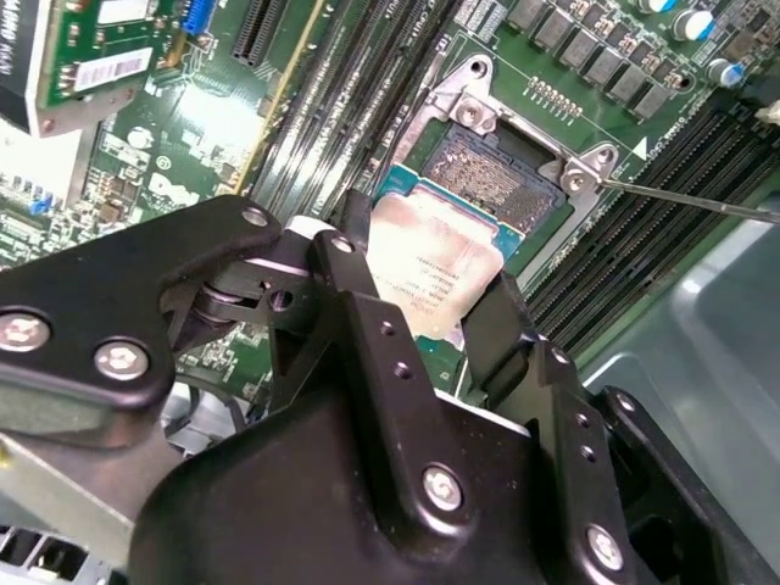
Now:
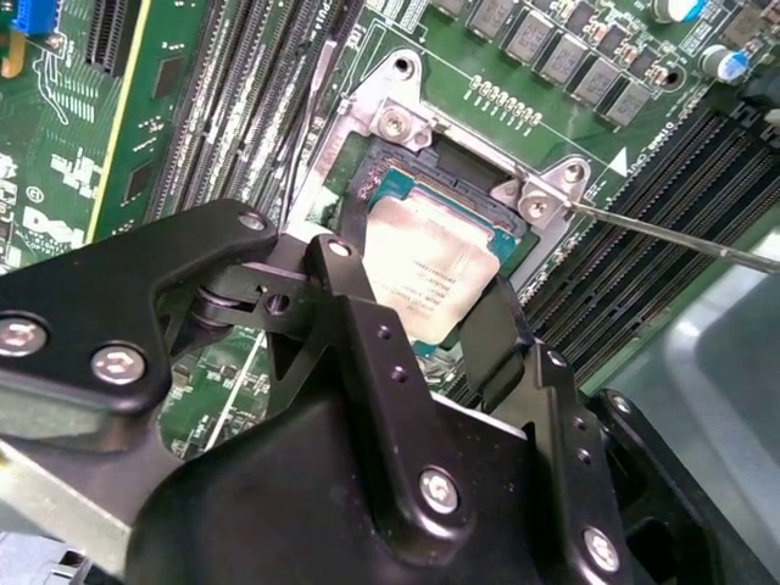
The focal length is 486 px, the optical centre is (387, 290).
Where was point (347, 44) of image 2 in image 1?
[436, 49]
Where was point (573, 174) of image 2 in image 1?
[604, 157]
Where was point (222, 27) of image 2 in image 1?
[338, 32]
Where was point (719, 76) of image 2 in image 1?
[721, 82]
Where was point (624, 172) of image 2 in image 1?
[644, 156]
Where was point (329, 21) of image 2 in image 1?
[427, 31]
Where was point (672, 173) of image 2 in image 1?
[681, 158]
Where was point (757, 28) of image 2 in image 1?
[750, 46]
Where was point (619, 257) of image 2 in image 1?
[637, 226]
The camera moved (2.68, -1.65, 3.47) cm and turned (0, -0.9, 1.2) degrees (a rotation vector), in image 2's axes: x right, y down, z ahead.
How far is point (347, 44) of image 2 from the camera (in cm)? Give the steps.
Match in image 1: (436, 49)
Lens distortion: small
With the camera's turn undone = (436, 49) rotated by (0, 0.9, -1.2) degrees = (439, 48)
Shift in x = 439 - 347 = 92 px
Pixels from centre = 439 - 387 = 52 px
Depth = (focal length * move right - pixels from centre * move ahead) / shift = (486 * 2.68 - 52 * 3.47) / 92 = (1302.48 - 180.44) / 92 = 1122.04 / 92 = 12.2 cm
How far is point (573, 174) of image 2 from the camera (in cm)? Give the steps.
Match in image 1: (604, 157)
Lens distortion: small
With the camera's turn undone = (604, 157) rotated by (0, 0.9, -1.2) degrees = (610, 151)
Shift in x = 610 - 573 = 37 px
Pixels from centre = 610 - 387 = 223 px
Depth = (focal length * move right - pixels from centre * move ahead) / shift = (486 * 2.68 - 223 * 3.47) / 37 = (1302.48 - 773.81) / 37 = 528.67 / 37 = 14.3 cm
